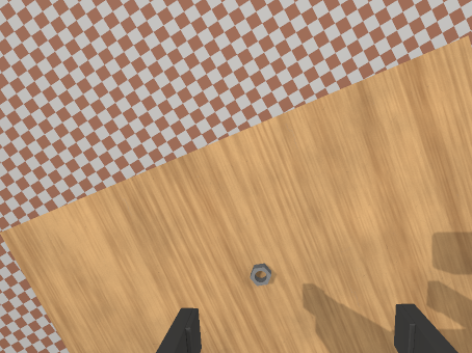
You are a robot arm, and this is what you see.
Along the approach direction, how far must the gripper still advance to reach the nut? about 0.116 m
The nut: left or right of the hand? left
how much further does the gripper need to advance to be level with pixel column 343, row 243 about 0.121 m
